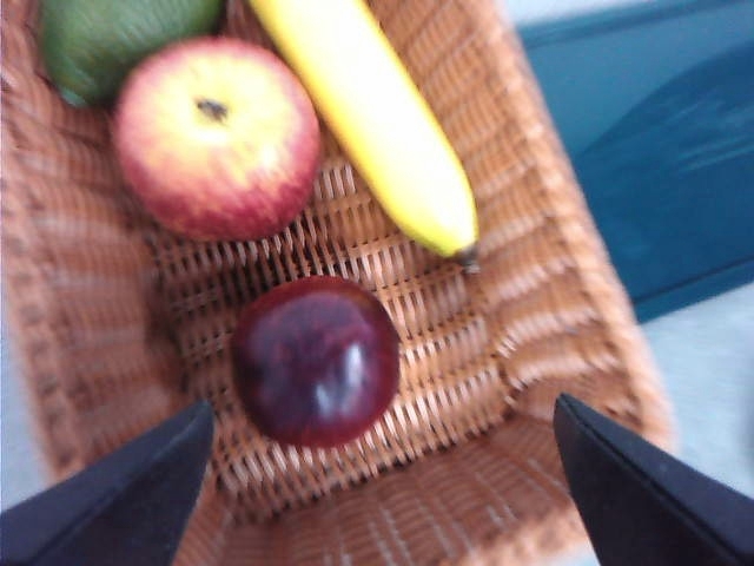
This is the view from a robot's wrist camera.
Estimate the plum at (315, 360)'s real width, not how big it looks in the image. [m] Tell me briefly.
Roughly 0.057 metres.
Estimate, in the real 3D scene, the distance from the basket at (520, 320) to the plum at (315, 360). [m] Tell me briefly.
Close to 0.096 metres.
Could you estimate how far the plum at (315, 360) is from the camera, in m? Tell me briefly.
Estimated at 0.167 metres.
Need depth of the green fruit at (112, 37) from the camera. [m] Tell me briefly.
The depth is 0.188 metres.
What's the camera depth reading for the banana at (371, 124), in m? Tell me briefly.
It's about 0.207 metres away.
